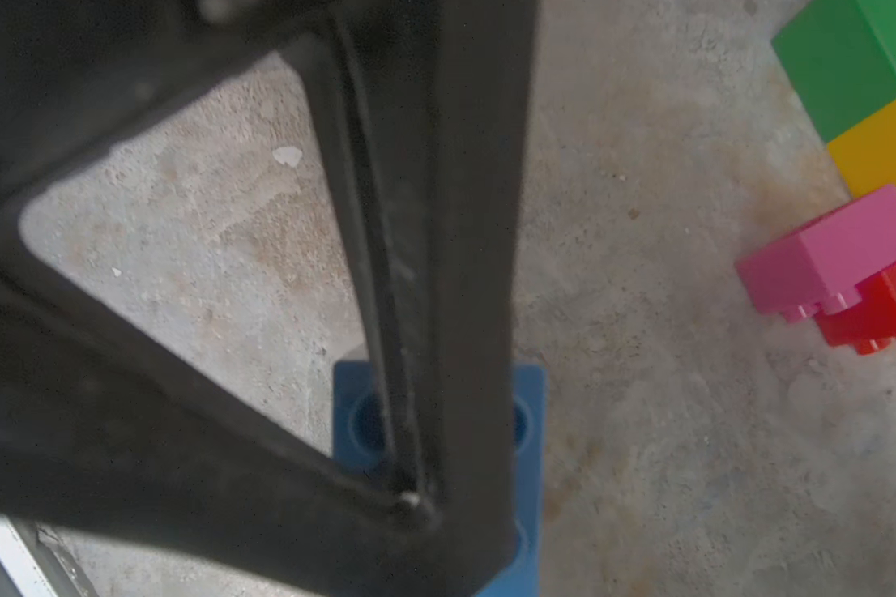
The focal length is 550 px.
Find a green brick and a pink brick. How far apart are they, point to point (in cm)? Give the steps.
Green brick: pixel (892, 23), depth: about 15.9 cm
Pink brick: pixel (800, 277), depth: about 16.2 cm
Offset in the image plane: about 7.2 cm
Depth offset = 16.2 - 15.9 = 0.3 cm
Total distance = sqrt(offset in the image plane^2 + depth offset^2) = sqrt(7.2^2 + 0.3^2) = 7.2 cm
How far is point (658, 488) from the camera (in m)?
0.180
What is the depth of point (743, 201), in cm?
18.7
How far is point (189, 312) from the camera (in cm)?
17.9
